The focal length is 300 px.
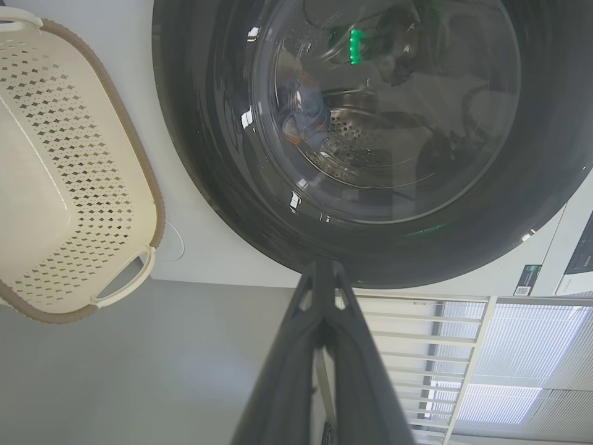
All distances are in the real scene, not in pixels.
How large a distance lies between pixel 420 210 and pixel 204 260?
36.1 cm

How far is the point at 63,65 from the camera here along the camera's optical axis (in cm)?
35.5

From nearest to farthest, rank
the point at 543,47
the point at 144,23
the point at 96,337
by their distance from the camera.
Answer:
1. the point at 543,47
2. the point at 144,23
3. the point at 96,337

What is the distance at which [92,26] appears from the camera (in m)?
0.348

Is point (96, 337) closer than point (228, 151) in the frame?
No

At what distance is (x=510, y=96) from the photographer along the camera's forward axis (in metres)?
0.272

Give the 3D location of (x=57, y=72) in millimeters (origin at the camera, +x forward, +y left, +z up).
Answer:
(361, 273, 171)

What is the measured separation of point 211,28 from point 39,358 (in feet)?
1.539

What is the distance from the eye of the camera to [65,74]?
1.193 ft

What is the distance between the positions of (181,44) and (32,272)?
1.113ft

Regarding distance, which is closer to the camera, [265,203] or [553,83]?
[553,83]

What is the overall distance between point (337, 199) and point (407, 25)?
212mm

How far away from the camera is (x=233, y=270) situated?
1.736 feet

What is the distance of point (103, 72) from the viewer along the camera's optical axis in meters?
0.370

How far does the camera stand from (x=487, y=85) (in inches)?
10.96

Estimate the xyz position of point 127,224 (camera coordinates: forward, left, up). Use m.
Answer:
(0.461, 0.241, -0.003)

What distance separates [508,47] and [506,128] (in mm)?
77

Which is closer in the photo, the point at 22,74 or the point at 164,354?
the point at 22,74

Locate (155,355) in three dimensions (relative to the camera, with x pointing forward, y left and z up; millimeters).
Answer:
(638, 278, -265)

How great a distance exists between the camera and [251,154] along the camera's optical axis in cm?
37.1

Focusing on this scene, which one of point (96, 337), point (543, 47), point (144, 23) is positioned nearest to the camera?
point (543, 47)

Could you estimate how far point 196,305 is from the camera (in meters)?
0.771

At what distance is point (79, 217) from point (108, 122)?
15.9cm
